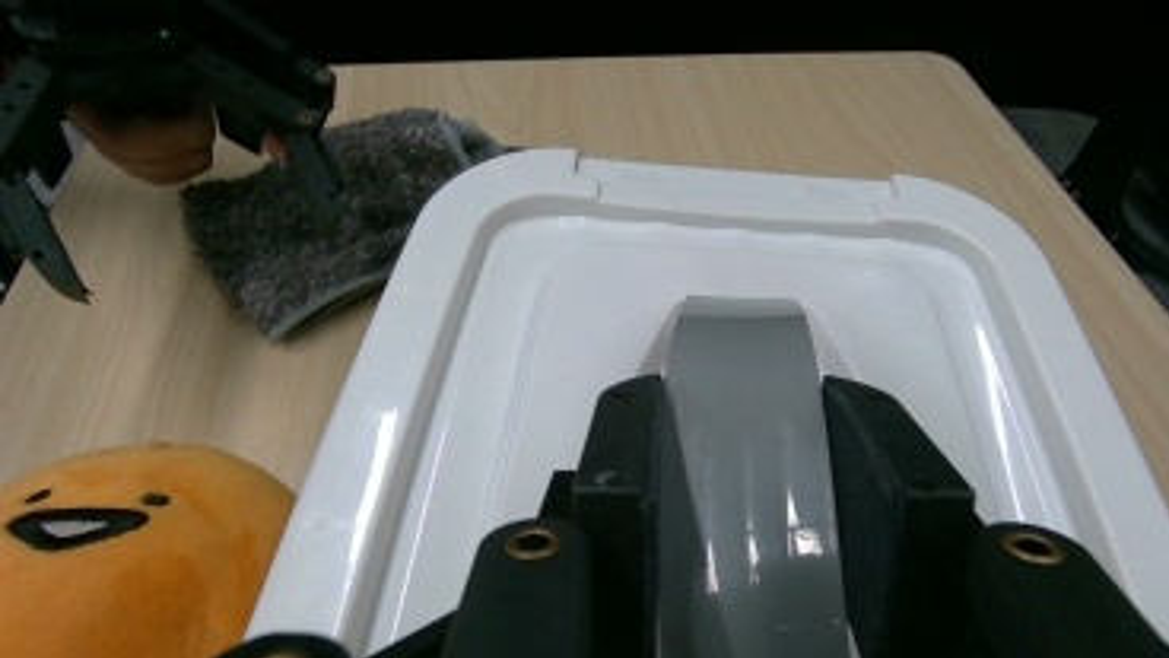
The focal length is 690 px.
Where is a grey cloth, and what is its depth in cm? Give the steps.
Pixel: (293, 265)
Opposite edges: (214, 276), (476, 126)
Size in the image = sqrt((476 - 214)^2 + (276 - 126)^2) = 302 px
Real size: about 14.7 cm
Distance = focal length * real size / size in the image = 690 * 14.7 / 302 = 33.6 cm
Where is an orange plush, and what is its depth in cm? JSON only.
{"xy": [141, 522], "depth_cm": 17.2}
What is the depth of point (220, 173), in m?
0.400
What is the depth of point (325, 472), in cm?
13.3
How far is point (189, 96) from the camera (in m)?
0.289
